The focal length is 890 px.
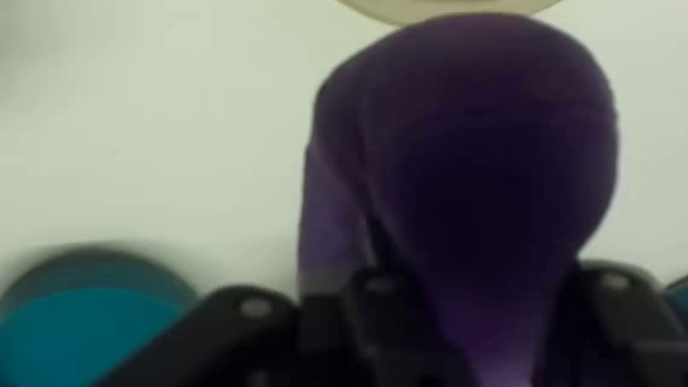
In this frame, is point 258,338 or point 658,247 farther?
point 658,247

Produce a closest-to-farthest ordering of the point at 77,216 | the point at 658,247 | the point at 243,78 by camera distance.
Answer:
the point at 243,78 < the point at 77,216 < the point at 658,247

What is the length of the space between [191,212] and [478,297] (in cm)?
29.7

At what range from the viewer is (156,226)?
1.374 feet

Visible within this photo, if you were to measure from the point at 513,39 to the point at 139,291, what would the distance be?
0.304 metres

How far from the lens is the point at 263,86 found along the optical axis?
1.262 feet

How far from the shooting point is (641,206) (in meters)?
0.472

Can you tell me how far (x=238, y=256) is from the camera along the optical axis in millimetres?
440

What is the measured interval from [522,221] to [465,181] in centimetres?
1.0

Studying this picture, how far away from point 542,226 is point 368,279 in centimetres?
2.7

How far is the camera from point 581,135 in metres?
0.133

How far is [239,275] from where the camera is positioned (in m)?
0.448

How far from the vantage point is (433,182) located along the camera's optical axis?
13.2 centimetres

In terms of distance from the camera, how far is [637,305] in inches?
4.97

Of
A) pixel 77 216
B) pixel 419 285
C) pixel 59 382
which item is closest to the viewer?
pixel 419 285

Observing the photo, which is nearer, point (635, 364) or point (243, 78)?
point (635, 364)

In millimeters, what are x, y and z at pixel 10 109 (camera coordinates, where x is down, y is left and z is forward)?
(-36, 142, 366)

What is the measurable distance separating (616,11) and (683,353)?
319mm

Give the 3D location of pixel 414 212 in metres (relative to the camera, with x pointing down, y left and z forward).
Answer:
(0.003, -0.010, 0.133)

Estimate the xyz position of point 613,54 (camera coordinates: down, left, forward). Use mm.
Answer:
(-64, -123, 413)

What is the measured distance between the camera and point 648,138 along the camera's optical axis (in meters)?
0.445

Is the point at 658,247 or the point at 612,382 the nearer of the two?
the point at 612,382

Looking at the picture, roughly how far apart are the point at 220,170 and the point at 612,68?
187mm
